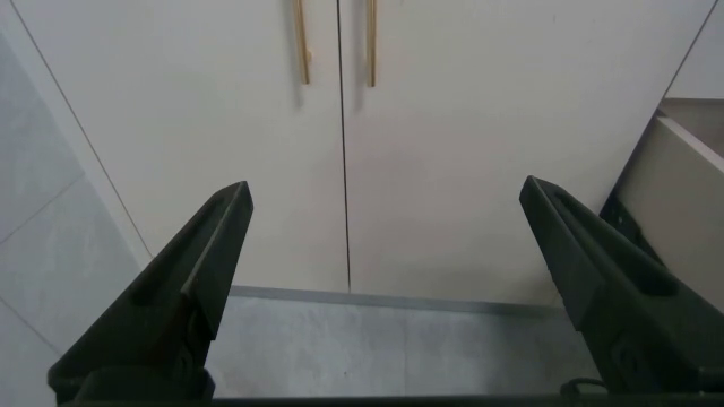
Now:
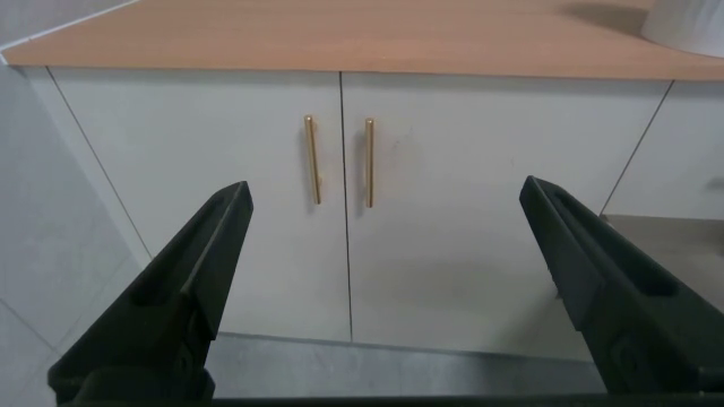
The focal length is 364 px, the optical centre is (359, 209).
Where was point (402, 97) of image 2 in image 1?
out of view
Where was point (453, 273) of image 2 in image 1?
[470, 192]
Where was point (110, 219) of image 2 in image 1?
[58, 128]
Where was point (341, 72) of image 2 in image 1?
out of view
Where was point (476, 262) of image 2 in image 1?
[499, 176]
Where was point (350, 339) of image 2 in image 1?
[347, 290]
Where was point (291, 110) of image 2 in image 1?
out of view
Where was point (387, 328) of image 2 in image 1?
[391, 273]
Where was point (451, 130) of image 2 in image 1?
out of view
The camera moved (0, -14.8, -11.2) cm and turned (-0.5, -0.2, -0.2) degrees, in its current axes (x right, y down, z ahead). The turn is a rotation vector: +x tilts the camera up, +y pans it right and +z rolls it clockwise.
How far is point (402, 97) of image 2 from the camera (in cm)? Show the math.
In image 1: out of view, so can't triangulate
Estimated depth ~ 45.8 cm
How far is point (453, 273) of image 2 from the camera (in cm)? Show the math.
In image 1: (470, 192)
Lens distortion: small
With the camera's turn undone = (470, 192) rotated by (0.5, 0.2, 0.2) degrees = (472, 189)
Parallax in y = 189 - 273 = -84 px
Pixels from centre = 189 - 209 = -20 px
Depth = (focal length * move down - pixels from centre * move ahead) / parallax = (364 * (-14.8) - (-20) * (-11.2)) / (-84) = (-5387.2 - 224) / (-84) = -5611.2 / (-84) = 66.8 cm
